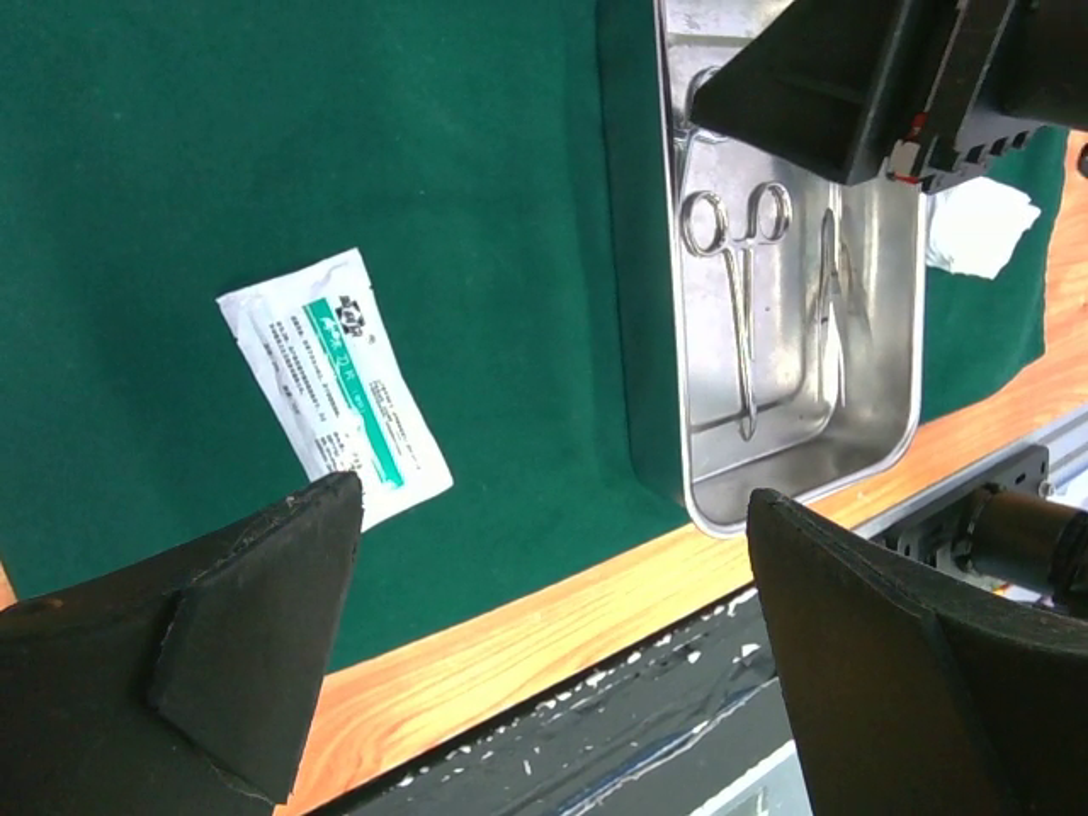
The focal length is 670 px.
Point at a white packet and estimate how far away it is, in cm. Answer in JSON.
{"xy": [308, 330], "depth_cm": 21.8}
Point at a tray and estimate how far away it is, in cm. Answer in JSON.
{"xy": [828, 383], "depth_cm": 36.3}
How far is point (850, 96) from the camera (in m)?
0.200
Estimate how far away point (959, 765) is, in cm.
7.0
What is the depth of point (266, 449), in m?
0.219
